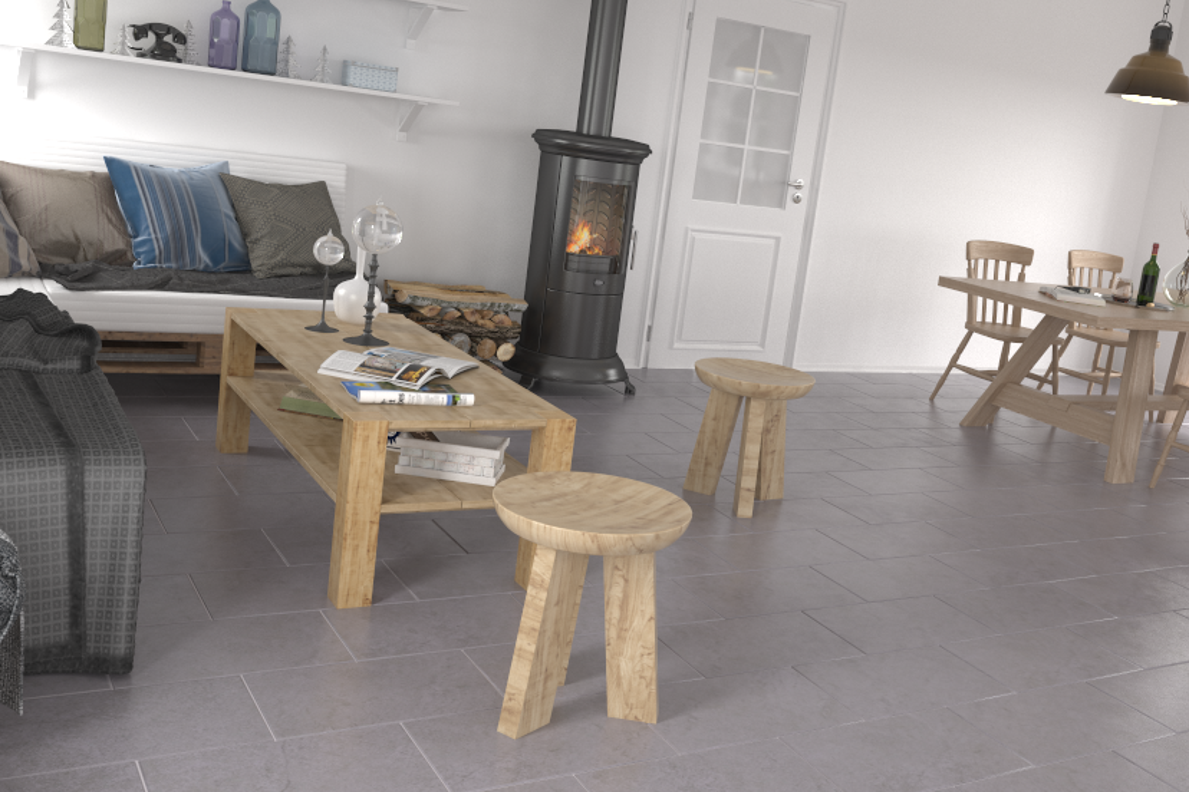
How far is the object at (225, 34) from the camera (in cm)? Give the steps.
Opposite edges: (226, 0), (222, 68)
Real size: about 28.1 cm
Apparent size = sqrt((226 - 222)^2 + (68 - 0)^2) = 68 px
Focal length: about 1270 px
Distance = focal length * real size / apparent size = 1270 * 28.1 / 68 = 524.8 cm
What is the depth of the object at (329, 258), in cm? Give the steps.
Opposite edges: (330, 229), (321, 332)
Real size: about 33.4 cm
Apparent size = sqrt((330 - 321)^2 + (332 - 229)^2) = 103 px
Distance = focal length * real size / apparent size = 1270 * 33.4 / 103 = 411.8 cm
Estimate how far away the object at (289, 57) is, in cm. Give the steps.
Opposite edges: (290, 35), (286, 77)
Real size: about 17.9 cm
Apparent size = sqrt((290 - 286)^2 + (77 - 35)^2) = 42 px
Distance = focal length * real size / apparent size = 1270 * 17.9 / 42 = 541.3 cm
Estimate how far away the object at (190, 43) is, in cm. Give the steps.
Opposite edges: (192, 21), (189, 65)
Real size: about 17.6 cm
Apparent size = sqrt((192 - 189)^2 + (65 - 21)^2) = 44 px
Distance = focal length * real size / apparent size = 1270 * 17.6 / 44 = 508.0 cm
